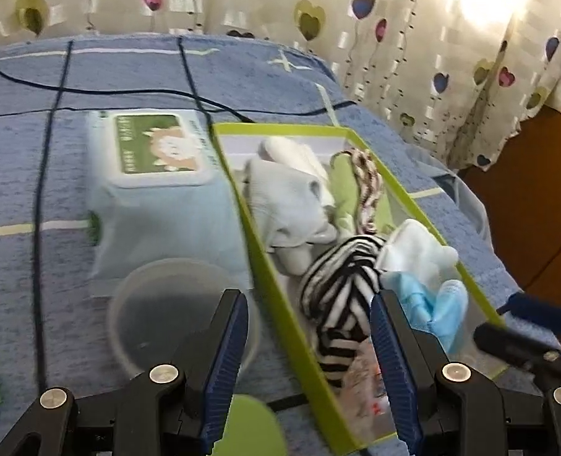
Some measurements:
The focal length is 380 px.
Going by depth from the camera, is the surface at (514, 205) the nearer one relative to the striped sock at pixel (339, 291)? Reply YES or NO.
NO
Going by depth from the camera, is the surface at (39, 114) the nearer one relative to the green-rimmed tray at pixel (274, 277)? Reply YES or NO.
NO
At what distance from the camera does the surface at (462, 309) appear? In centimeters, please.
roughly 19.4 centimeters
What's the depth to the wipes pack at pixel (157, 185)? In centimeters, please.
roughly 20.7 centimeters
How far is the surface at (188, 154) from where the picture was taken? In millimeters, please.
roughly 234 millimeters
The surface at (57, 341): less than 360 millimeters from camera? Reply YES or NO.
YES
